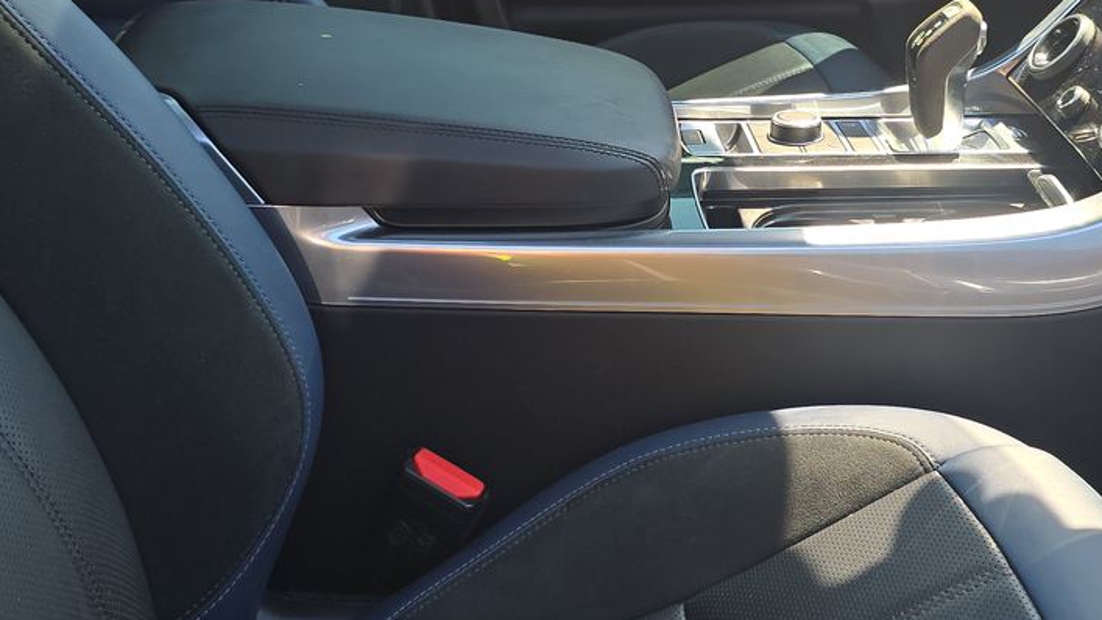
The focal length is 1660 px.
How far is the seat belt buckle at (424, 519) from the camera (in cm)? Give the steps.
Edge pixels: (437, 451), (388, 591)
True size ≈ 9.4 cm
Apparent size = √((437 − 388)² + (591 − 451)²) = 148 px
Distance = focal length × true size / apparent size = 1660 × 9.4 / 148 = 105.4 cm
